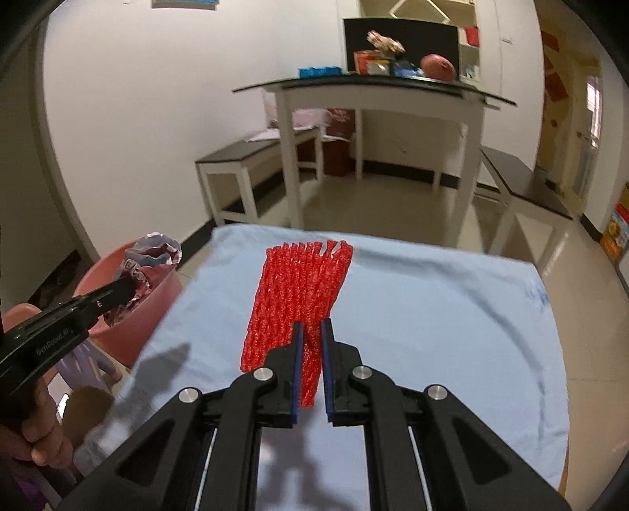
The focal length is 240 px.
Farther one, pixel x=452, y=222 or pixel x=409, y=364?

pixel x=452, y=222

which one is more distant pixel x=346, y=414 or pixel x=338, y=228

pixel x=338, y=228

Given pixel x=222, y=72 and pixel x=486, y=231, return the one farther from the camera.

pixel x=486, y=231

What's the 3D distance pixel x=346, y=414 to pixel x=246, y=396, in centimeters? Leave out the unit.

3.1

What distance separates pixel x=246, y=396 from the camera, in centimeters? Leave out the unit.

6.4

